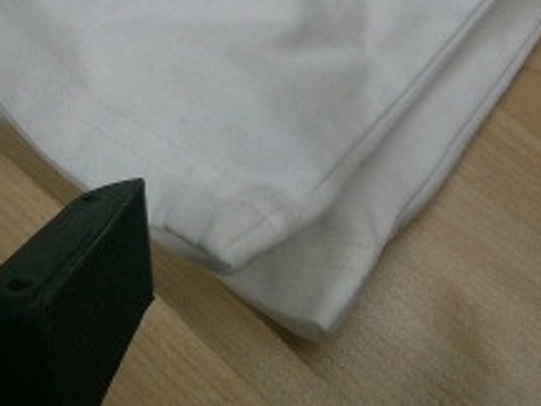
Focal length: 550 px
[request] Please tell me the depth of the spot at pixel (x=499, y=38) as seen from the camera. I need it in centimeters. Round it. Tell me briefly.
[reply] The spot at pixel (x=499, y=38) appears at a camera distance of 16 cm.
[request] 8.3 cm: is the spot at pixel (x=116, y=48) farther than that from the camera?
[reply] yes
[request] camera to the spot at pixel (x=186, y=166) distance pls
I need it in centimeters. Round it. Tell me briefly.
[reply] In camera coordinates, the spot at pixel (x=186, y=166) has a depth of 13 cm.
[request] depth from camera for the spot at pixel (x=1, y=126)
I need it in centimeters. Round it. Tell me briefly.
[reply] The spot at pixel (x=1, y=126) has a depth from the camera of 16 cm.
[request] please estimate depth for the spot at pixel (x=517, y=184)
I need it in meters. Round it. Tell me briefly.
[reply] The spot at pixel (x=517, y=184) appears at a camera distance of 0.14 m.
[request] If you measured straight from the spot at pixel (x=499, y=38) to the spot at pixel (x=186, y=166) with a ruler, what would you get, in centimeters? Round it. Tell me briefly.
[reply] The distance from the spot at pixel (x=499, y=38) to the spot at pixel (x=186, y=166) is 10 cm.
